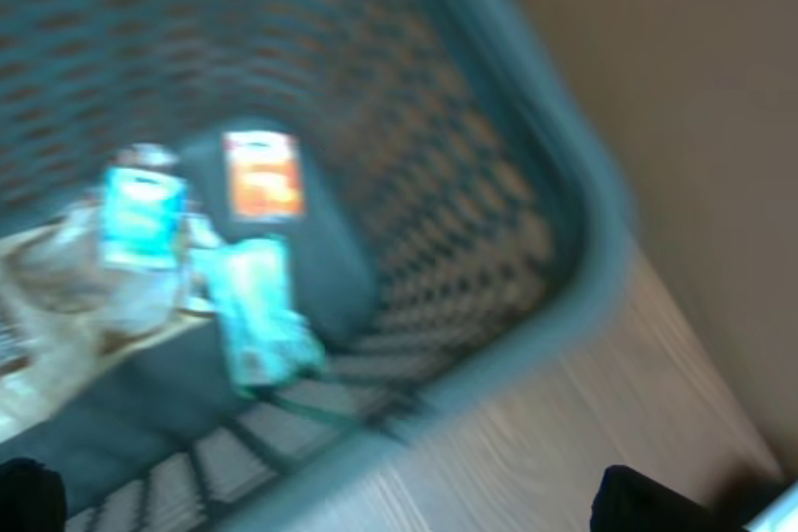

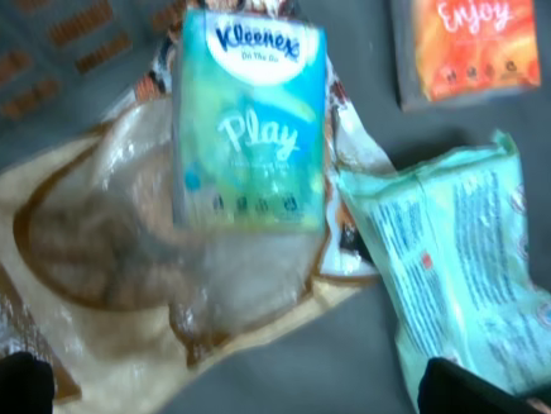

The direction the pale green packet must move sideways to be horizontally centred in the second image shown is left.
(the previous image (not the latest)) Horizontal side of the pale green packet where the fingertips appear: right
